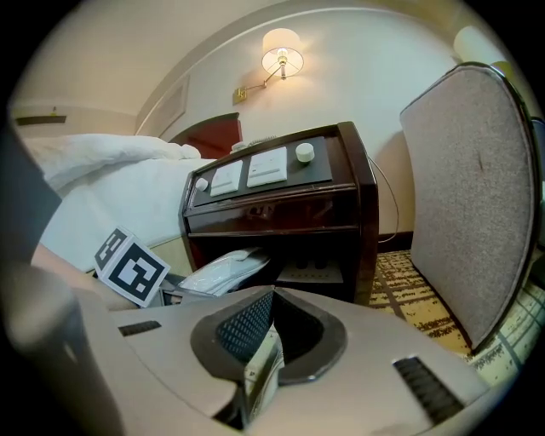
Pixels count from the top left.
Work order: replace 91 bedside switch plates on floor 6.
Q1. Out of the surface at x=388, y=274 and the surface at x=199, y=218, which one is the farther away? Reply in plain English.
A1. the surface at x=388, y=274

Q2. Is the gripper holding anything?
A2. It seems to have a thin, flat, pale item between its jaws.

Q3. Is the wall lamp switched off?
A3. No, it's lit.

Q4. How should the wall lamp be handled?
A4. Avoid bumping its shade or arm, and let the bulb cool before touching it.

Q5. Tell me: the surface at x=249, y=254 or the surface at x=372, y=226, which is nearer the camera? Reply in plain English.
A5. The surface at x=372, y=226, it seems.

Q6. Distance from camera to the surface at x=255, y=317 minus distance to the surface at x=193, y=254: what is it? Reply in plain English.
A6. Roughly -293 mm.

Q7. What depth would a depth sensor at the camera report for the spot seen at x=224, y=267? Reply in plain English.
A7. Depth: 270 mm.

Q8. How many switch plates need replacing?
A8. The work order calls for 91 switch plates to be replaced.

